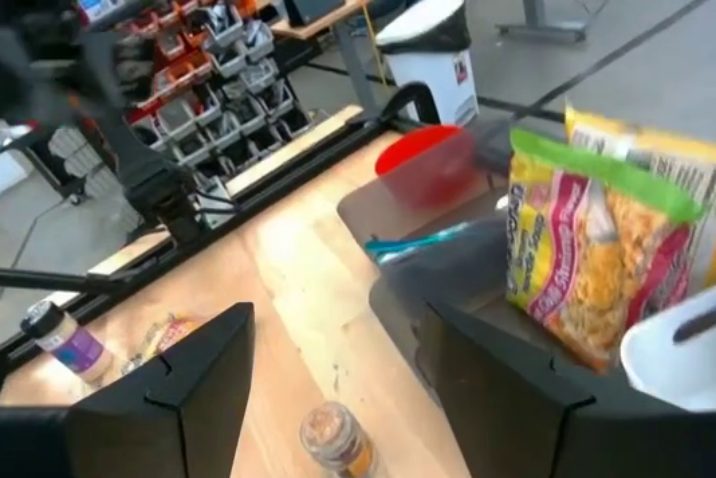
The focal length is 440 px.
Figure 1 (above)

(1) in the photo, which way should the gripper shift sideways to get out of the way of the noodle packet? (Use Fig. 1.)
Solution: left
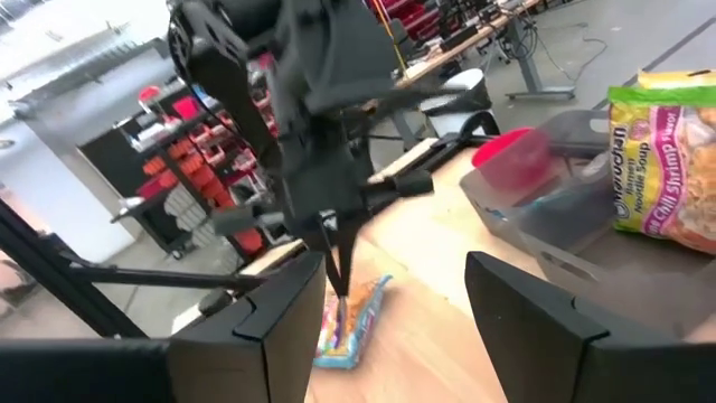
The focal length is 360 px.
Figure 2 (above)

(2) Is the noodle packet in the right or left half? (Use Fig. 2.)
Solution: right
